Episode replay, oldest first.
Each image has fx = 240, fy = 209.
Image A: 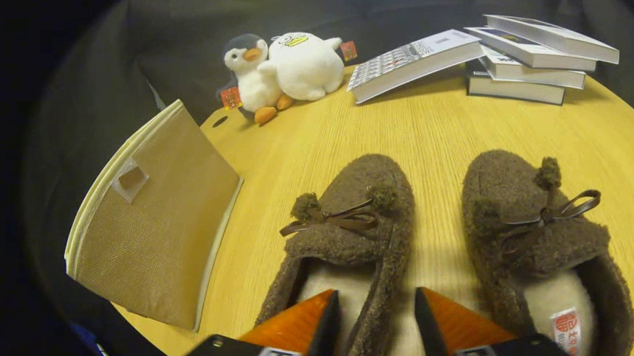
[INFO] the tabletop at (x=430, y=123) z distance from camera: 29.7 centimetres
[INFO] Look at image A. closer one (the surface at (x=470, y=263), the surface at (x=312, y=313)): the surface at (x=312, y=313)
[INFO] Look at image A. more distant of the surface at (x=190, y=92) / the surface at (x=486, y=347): the surface at (x=190, y=92)
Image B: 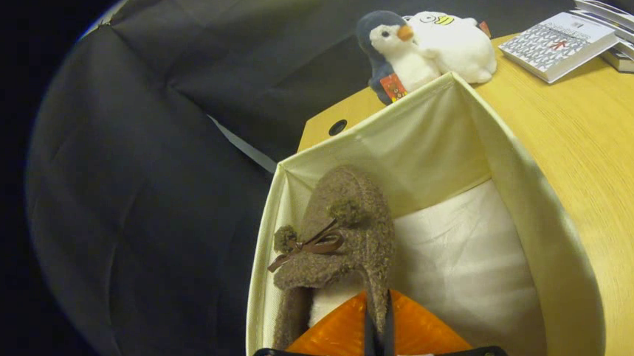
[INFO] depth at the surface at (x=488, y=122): 12.3 centimetres
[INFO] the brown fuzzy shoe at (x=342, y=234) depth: 14.3 centimetres
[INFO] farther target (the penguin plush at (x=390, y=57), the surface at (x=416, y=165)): the penguin plush at (x=390, y=57)
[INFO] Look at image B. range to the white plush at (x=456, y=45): 29.4 centimetres
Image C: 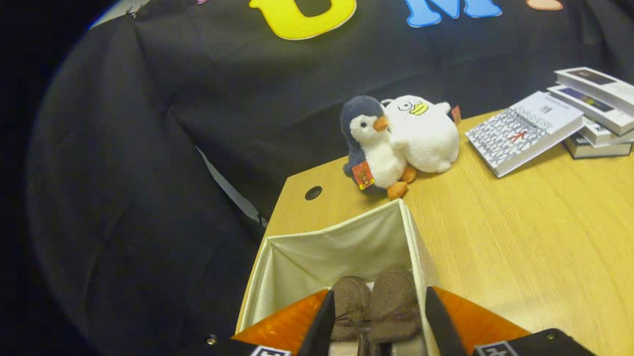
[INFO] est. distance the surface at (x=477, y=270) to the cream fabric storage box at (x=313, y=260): 24.0 centimetres
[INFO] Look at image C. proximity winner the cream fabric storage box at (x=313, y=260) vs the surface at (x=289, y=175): the cream fabric storage box at (x=313, y=260)
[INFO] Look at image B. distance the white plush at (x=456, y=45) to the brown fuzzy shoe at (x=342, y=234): 38.9 centimetres
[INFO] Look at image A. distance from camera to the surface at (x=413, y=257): 18.2 centimetres
